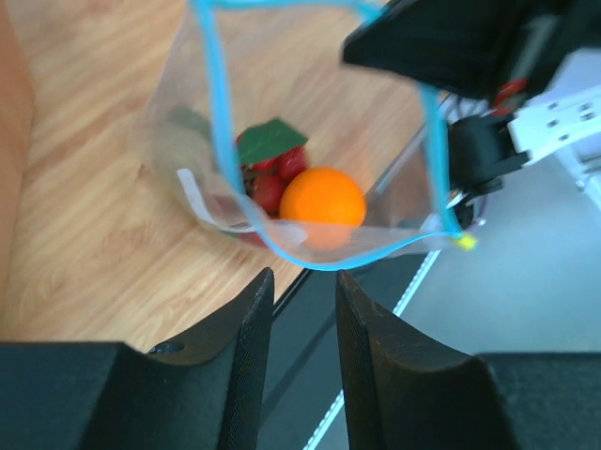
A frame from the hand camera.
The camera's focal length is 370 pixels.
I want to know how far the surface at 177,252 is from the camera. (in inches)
15.1

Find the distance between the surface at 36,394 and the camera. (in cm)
3.0

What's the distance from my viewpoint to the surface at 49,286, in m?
0.336

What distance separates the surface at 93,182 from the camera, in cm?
36.3

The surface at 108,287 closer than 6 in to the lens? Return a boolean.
false

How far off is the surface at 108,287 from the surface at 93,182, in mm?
106

